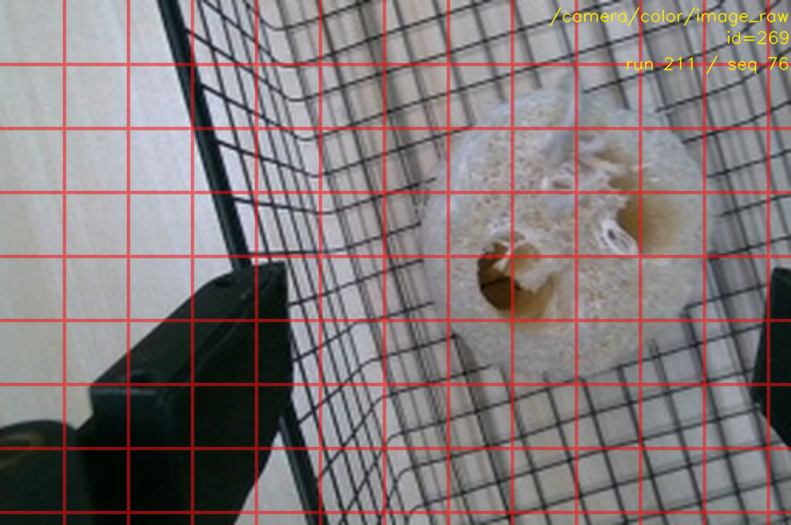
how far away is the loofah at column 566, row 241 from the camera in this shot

13 centimetres.

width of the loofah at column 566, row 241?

6 centimetres.

